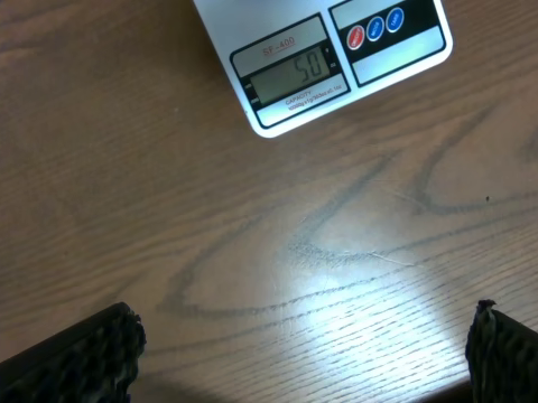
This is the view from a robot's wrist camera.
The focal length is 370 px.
Measured along its longest side, the display at pixel (302, 71) is about 2.0 in.
From the image, the width of the display at pixel (302, 71) is estimated at 0.8 in.
From the look of it, the display at pixel (302, 71) is 9.8 in from the camera.
